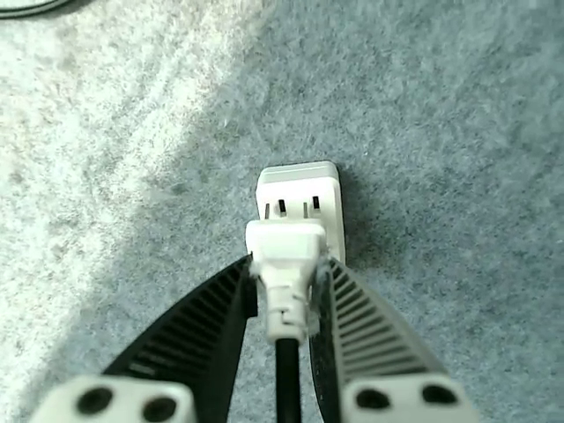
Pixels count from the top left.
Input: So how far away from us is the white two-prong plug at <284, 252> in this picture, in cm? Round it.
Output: Approx. 12cm.
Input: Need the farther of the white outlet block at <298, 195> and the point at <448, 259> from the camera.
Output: The point at <448, 259>.
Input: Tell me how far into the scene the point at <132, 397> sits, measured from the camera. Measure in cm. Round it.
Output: Approx. 7cm.
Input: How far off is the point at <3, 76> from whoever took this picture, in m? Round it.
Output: Approx. 0.14m.
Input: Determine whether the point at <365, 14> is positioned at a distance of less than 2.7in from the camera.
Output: No.
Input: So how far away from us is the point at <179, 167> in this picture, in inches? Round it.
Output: Approx. 6in.
